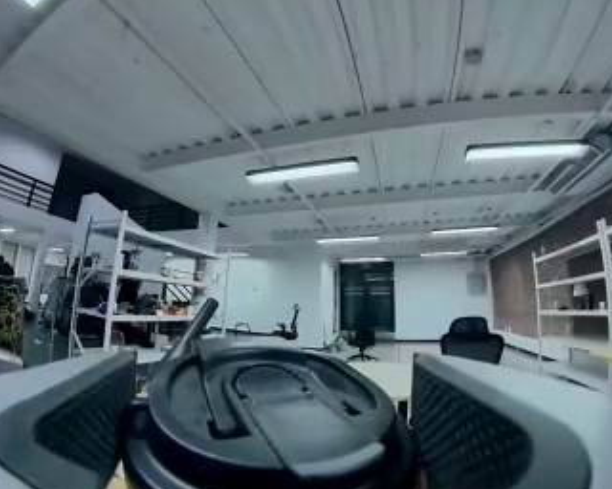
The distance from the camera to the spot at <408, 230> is 5.01 meters.
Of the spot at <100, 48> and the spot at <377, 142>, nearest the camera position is the spot at <100, 48>.
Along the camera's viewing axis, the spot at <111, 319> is 2.06 meters out.
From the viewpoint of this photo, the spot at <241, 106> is 2.21 meters away.
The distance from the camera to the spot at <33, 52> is 1.17 meters.
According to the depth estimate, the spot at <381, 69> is 1.82 meters from the camera.
